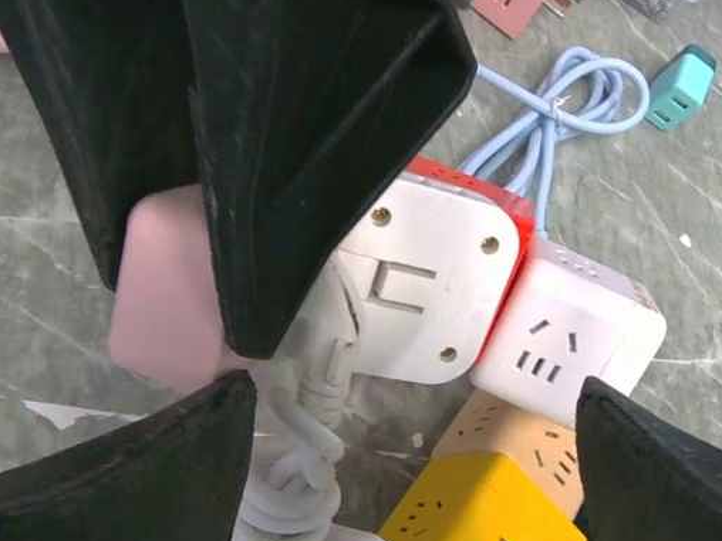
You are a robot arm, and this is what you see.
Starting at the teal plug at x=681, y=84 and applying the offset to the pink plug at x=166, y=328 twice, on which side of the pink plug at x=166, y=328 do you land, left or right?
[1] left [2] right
[1]
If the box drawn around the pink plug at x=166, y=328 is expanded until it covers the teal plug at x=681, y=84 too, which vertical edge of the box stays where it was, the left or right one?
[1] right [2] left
[2]
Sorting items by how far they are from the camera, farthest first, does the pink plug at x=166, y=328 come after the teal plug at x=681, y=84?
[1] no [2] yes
[2]
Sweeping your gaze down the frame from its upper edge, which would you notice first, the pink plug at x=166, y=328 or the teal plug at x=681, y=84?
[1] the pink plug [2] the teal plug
[2]
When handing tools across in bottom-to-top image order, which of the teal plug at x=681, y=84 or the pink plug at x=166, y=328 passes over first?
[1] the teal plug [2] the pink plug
[2]
